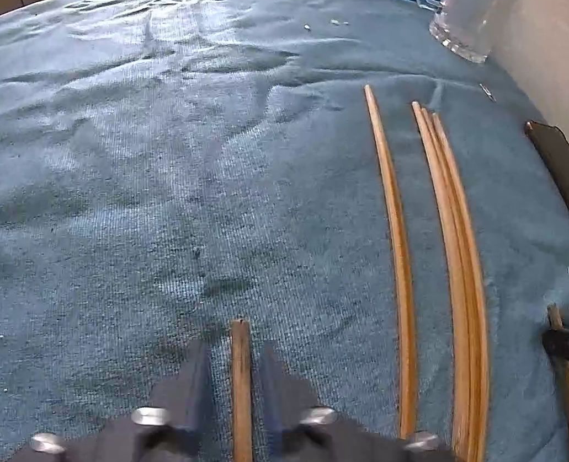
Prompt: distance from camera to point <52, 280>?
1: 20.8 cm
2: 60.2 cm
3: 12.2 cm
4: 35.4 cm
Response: 3

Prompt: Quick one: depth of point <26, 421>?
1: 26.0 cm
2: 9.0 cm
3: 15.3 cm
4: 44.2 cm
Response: 2

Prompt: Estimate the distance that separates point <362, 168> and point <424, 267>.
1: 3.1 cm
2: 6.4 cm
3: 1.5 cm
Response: 2

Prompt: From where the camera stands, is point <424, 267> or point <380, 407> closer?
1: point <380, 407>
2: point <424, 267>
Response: 1

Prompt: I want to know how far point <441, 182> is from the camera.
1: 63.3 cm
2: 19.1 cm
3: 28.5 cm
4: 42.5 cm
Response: 2

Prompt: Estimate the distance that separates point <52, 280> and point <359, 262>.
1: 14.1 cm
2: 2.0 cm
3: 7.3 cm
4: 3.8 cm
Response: 1

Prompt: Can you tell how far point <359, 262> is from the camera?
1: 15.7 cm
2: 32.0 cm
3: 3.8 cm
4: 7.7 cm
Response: 1

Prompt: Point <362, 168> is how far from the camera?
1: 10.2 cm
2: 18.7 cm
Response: 2

